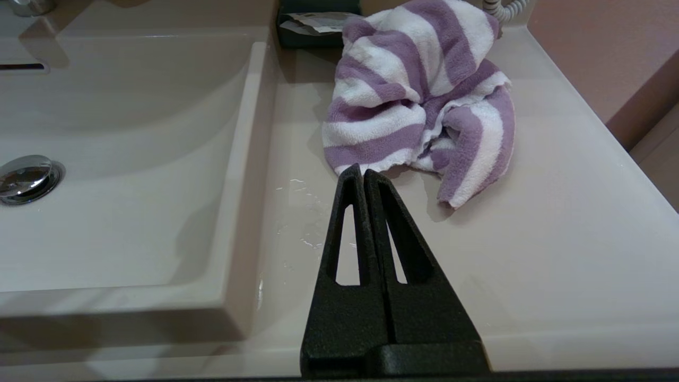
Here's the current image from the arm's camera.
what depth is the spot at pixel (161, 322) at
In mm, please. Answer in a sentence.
I'd say 208 millimetres.

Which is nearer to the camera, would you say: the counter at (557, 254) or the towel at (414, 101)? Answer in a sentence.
That's the counter.

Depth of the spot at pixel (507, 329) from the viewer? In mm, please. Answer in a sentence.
The camera is 231 millimetres from the spot at pixel (507, 329).

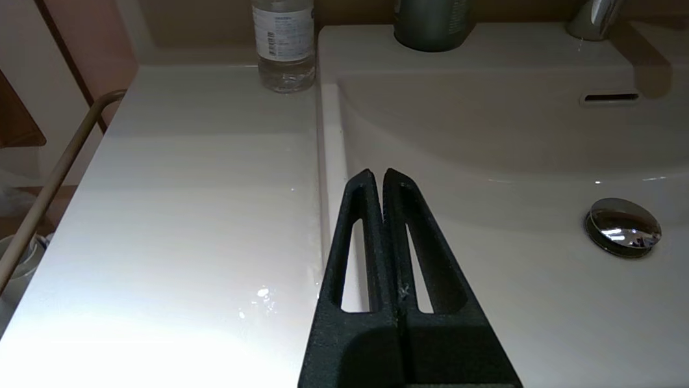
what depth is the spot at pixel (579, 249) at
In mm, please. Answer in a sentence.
I'd say 417 millimetres.

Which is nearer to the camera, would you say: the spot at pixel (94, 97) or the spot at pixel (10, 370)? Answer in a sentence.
That's the spot at pixel (10, 370).

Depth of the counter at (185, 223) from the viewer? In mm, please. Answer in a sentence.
The camera is 354 millimetres from the counter at (185, 223).

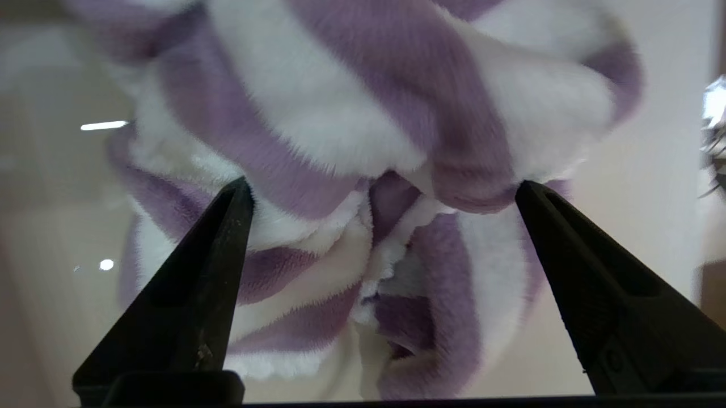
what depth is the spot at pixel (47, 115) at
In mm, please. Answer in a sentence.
I'd say 146 millimetres.

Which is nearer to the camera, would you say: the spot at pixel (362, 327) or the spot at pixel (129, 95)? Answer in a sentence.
That's the spot at pixel (129, 95).

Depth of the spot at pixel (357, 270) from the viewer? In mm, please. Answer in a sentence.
The camera is 156 millimetres from the spot at pixel (357, 270).

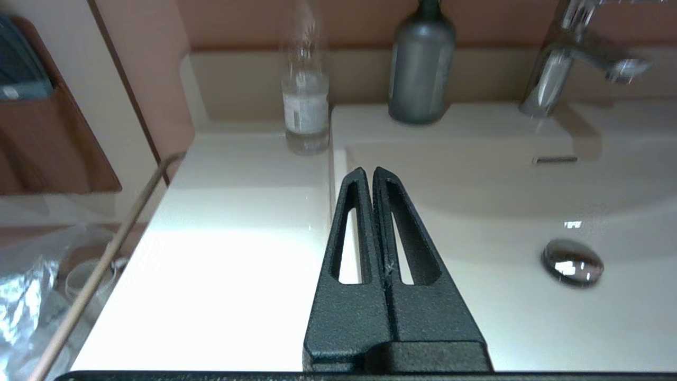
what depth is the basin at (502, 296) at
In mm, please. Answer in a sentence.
I'd say 406 millimetres.

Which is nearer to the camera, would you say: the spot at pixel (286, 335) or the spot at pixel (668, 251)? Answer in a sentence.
That's the spot at pixel (286, 335).

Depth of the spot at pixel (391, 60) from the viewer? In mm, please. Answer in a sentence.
The camera is 498 millimetres from the spot at pixel (391, 60).

